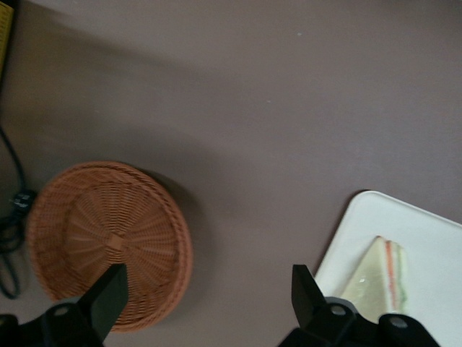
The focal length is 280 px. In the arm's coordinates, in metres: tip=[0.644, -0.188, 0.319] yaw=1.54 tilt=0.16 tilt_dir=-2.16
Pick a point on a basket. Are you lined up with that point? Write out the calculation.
Basket: pixel (109, 242)
Going straight down, the gripper lands at: (249, 192)
Gap right in the picture ≈ -0.251 m
Gap up in the picture ≈ -0.091 m
Picture right, in the arm's axes = (cos(yaw), sin(yaw)) = (cos(1.54), sin(1.54)) = (0.031, 1.000)
Picture up, in the arm's axes = (-sin(yaw), cos(yaw)) = (-1.000, 0.031)
Move = gap right · picture right + gap up · picture up = -0.251 · (0.031, 1.000) + (-0.091) · (-1.000, 0.031) = (0.083, -0.254) m
Goal = tip + move = (0.644, -0.188) + (0.083, -0.254) = (0.727, -0.442) m
Distance to move = √(0.083² + (-0.254)²) = 0.267 m
Lined up (within 0.02 m)? 0.267 ≥ 0.02, so no
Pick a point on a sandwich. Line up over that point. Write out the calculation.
Sandwich: pixel (379, 277)
Going straight down, the gripper lands at: (249, 192)
Gap right in the picture ≈ 0.196 m
Gap up in the picture ≈ -0.120 m
Picture right, in the arm's axes = (cos(yaw), sin(yaw)) = (cos(1.54), sin(1.54)) = (0.031, 1.000)
Picture up, in the arm's axes = (-sin(yaw), cos(yaw)) = (-1.000, 0.031)
Move = gap right · picture right + gap up · picture up = 0.196 · (0.031, 1.000) + (-0.120) · (-1.000, 0.031) = (0.126, 0.192) m
Goal = tip + move = (0.644, -0.188) + (0.126, 0.192) = (0.770, 0.004) m
Distance to move = √(0.126² + 0.192²) = 0.230 m
Lined up before moving (within 0.02 m)? 0.230 ≥ 0.02, so no
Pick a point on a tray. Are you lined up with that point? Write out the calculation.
Tray: pixel (426, 239)
Going straight down, the gripper lands at: (249, 192)
Gap right in the picture ≈ 0.283 m
Gap up in the picture ≈ -0.074 m
Picture right, in the arm's axes = (cos(yaw), sin(yaw)) = (cos(1.54), sin(1.54)) = (0.031, 1.000)
Picture up, in the arm's axes = (-sin(yaw), cos(yaw)) = (-1.000, 0.031)
Move = gap right · picture right + gap up · picture up = 0.283 · (0.031, 1.000) + (-0.074) · (-1.000, 0.031) = (0.083, 0.281) m
Goal = tip + move = (0.644, -0.188) + (0.083, 0.281) = (0.727, 0.093) m
Distance to move = √(0.083² + 0.281²) = 0.293 m
Lined up (within 0.02 m)? 0.293 ≥ 0.02, so no
